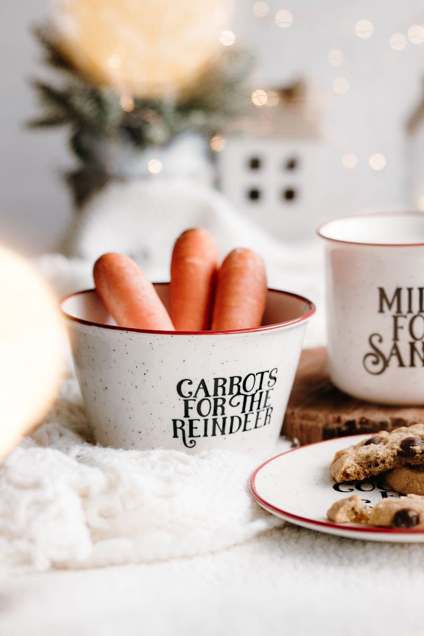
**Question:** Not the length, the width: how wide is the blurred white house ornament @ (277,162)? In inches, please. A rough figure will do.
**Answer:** Around 4 in, I'd say.

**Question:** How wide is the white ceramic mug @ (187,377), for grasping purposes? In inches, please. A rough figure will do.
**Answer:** Approximately 4 in.

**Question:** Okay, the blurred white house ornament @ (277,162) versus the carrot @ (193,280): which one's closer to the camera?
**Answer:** The closer one is the carrot.

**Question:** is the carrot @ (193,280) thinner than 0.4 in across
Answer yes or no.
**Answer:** No.

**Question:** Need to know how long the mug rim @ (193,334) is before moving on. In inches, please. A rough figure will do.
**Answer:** Roughly 4 in at its longest.

